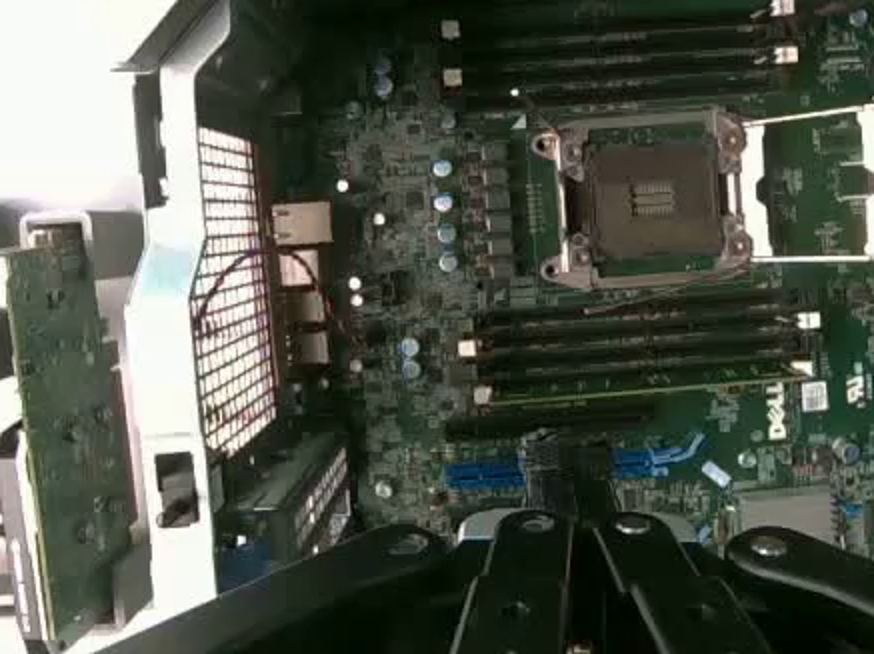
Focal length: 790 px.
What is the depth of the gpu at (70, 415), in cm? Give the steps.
Actual size ≈ 16.4 cm
Edge pixels: (49, 225), (94, 624)
Size in pixels = √((94 − 49)² + (624 − 225)²) = 402 px
Depth = focal length × actual size ÷ size in pixels = 790 × 16.4 ÷ 402 = 32.2 cm
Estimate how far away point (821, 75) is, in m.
0.35
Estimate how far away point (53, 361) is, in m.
0.30
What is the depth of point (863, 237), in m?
0.35
